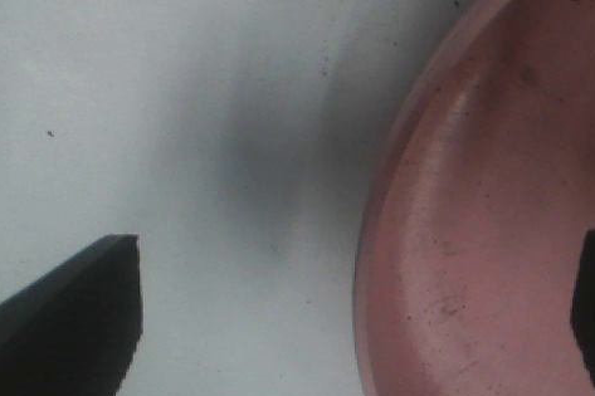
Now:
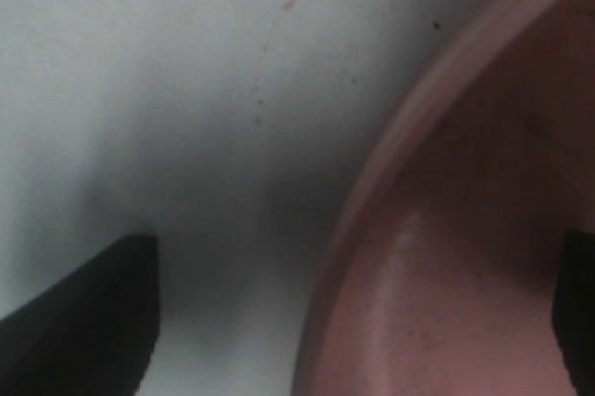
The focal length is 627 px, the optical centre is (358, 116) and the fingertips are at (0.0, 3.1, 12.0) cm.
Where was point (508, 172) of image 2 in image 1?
[512, 114]
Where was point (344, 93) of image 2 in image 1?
[387, 53]
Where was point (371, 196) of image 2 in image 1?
[408, 129]
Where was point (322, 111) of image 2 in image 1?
[371, 66]
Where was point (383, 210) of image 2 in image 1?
[417, 140]
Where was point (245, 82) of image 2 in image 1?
[317, 44]
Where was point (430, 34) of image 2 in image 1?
[451, 10]
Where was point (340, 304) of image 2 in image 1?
[384, 212]
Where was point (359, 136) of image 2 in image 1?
[397, 86]
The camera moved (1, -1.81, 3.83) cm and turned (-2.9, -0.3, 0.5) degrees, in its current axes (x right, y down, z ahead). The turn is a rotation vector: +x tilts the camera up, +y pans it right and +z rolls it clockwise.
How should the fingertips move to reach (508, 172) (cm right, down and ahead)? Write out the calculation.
In image 1: (512, 114)
Lens distortion: small
Without the rotation = (512, 114) rotated by (2.9, 0.3, -0.5) degrees = (516, 81)
Disparity in y = 81 - 172 = -91 px
Pixels from centre = 81 - 116 = -35 px
Depth = (focal length * move down - pixels from centre * move ahead) / disparity = (627 * (-1.81) - (-35) * 3.83) / (-91) = (-1134.87 - (-134.05)) / (-91) = -1000.82 / (-91) = 11.0 cm
Right of the camera = (x - centre x) * depth / focal length = (508 - 358) * 11.0 / 627 = 2.6 cm
Down from the camera = (y - centre y) * depth / focal length = (172 - 116) * 11.0 / 627 = 1.0 cm
From the fingertips = (right, down, depth) - fingertips = (2.6, 1.0, 11.0) - (0.0, 3.1, 12.0) = (2.6, -2.1, -1.0) cm
If I closed now, would that point be between the fingertips? no
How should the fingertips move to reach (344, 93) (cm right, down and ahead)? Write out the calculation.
In image 1: (387, 53)
Lens distortion: small
Without the rotation = (387, 53) rotated by (2.9, 0.3, -0.5) degrees = (390, 20)
Disparity in y = 20 - 93 = -73 px
Pixels from centre = 20 - 116 = -96 px
Depth = (focal length * move down - pixels from centre * move ahead) / disparity = (627 * (-1.81) - (-96) * 3.83) / (-73) = (-1134.87 - (-367.68)) / (-73) = -767.19 / (-73) = 10.5 cm
Right of the camera = (x - centre x) * depth / focal length = (344 - 358) * 10.5 / 627 = -0.2 cm
Down from the camera = (y - centre y) * depth / focal length = (93 - 116) * 10.5 / 627 = -0.4 cm
From the fingertips = (right, down, depth) - fingertips = (-0.2, -0.4, 10.5) - (0.0, 3.1, 12.0) = (-0.2, -3.5, -1.5) cm
If I closed now, would that point be between the fingertips? no
